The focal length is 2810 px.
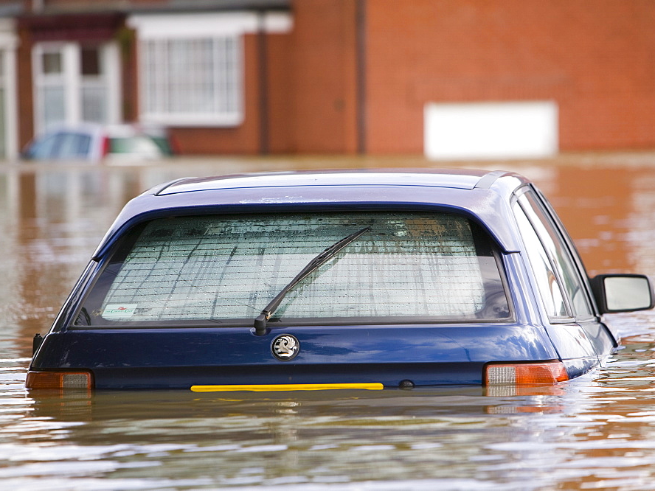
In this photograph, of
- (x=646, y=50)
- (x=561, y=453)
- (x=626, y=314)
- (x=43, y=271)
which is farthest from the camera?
(x=646, y=50)

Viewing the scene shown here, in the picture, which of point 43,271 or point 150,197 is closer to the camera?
point 150,197

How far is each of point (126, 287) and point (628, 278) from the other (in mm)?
3484

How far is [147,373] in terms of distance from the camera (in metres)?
8.18

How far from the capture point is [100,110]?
75620 mm

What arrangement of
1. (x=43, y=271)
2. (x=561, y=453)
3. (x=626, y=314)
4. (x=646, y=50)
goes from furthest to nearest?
(x=646, y=50), (x=43, y=271), (x=626, y=314), (x=561, y=453)

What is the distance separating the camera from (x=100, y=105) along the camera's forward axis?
248 feet

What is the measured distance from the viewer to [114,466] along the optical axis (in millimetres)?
7406

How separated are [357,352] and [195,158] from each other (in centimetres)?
5894

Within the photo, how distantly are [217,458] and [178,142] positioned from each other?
2554 inches

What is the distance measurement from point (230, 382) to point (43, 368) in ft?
2.07

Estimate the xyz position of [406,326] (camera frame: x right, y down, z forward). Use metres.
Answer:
(0.22, 0.23, 7.93)

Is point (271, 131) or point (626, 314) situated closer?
point (626, 314)

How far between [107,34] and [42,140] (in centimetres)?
1479

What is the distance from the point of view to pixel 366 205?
26.7ft

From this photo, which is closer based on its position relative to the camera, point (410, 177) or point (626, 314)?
point (410, 177)

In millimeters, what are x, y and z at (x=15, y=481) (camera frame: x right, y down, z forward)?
(-806, 610, 7273)

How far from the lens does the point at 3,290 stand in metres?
20.4

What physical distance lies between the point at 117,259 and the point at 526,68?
57969 millimetres

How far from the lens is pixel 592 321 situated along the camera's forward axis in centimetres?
1017

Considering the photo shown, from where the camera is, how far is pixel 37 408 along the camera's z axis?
8.74 metres

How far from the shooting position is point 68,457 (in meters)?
7.66

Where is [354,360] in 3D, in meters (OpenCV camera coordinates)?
(0.08, 0.33, 7.96)
